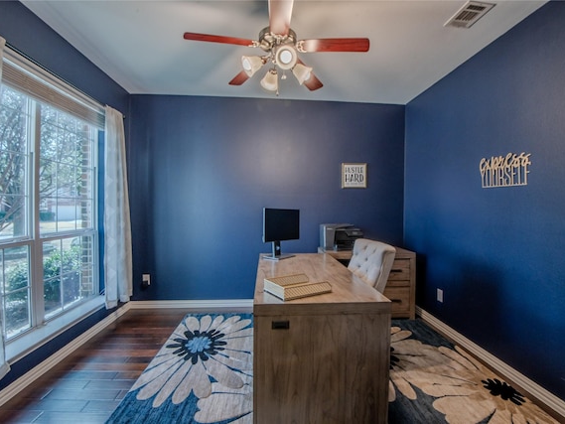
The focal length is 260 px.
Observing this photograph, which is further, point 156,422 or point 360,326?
point 156,422

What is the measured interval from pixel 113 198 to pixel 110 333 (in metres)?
1.30

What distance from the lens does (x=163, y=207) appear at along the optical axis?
3.19 m

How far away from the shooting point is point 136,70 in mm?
2601

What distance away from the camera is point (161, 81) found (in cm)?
284

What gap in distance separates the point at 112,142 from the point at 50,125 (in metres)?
0.51

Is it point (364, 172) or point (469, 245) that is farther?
point (364, 172)

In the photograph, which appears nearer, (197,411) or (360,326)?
(360,326)

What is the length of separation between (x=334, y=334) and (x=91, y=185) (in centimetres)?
273

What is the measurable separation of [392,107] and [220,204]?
2.47m

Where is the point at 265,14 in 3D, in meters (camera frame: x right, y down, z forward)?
(-0.11, -1.34, 1.80)

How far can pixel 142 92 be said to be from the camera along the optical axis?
3138 millimetres

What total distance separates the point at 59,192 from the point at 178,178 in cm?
112

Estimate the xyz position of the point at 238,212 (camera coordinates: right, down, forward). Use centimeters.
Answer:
(-53, 0, 323)

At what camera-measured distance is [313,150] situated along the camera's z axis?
327 centimetres

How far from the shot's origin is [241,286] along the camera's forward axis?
10.5 feet

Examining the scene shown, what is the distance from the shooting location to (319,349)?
1.28m

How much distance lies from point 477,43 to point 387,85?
864mm

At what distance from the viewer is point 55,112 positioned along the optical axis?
2244 millimetres

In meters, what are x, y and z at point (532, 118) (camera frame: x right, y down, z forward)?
(1.67, -0.62, 1.70)

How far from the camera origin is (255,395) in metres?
1.28

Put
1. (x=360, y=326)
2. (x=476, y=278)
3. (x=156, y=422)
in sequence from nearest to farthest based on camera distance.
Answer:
(x=360, y=326)
(x=156, y=422)
(x=476, y=278)

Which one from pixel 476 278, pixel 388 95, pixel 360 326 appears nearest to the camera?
pixel 360 326
